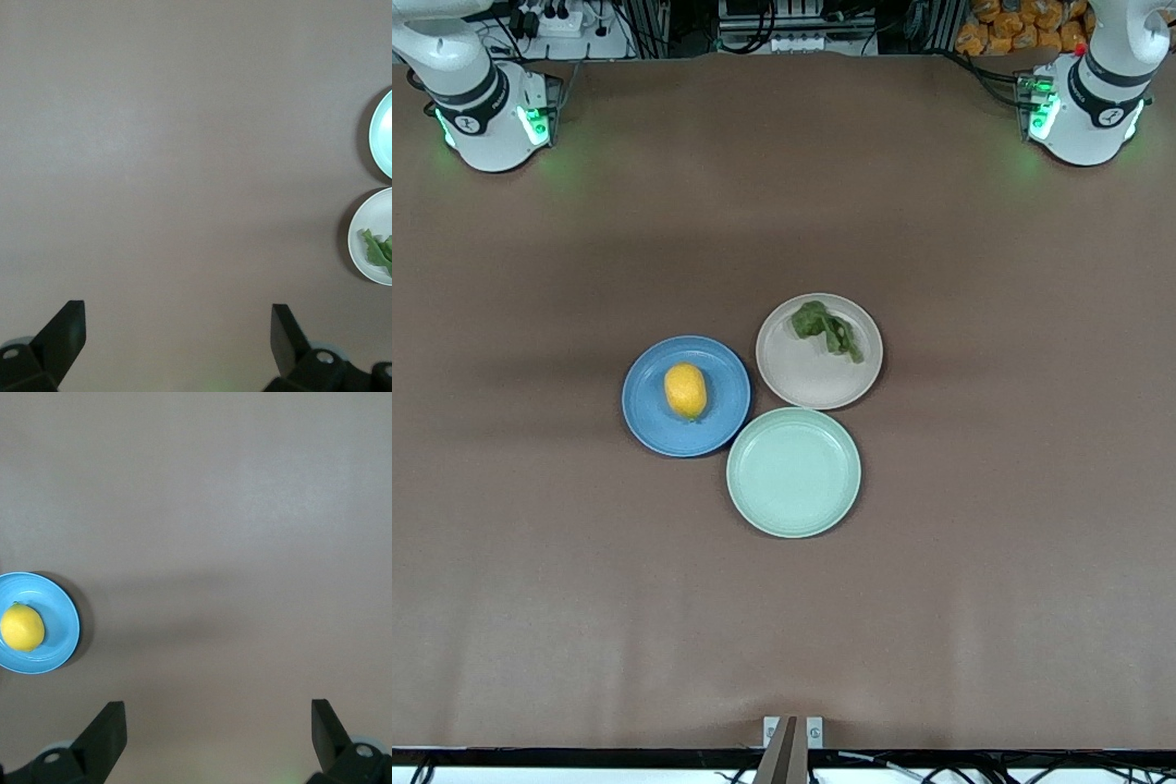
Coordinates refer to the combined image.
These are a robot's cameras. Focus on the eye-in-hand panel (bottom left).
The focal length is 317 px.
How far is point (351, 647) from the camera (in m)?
0.63
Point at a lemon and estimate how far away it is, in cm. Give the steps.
Position in the image: (23, 627)
Edges: (5, 611), (38, 644)
Apparent size = √((38 - 5)² + (644 - 611)²) = 47 px
Physical size ≈ 8.0 cm
Depth = focal length · physical size / apparent size = 317 · 8.0 / 47 = 54.0 cm
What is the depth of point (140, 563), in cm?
59.2
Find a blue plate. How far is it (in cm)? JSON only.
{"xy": [60, 611], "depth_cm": 59.5}
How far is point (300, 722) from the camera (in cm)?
65.5
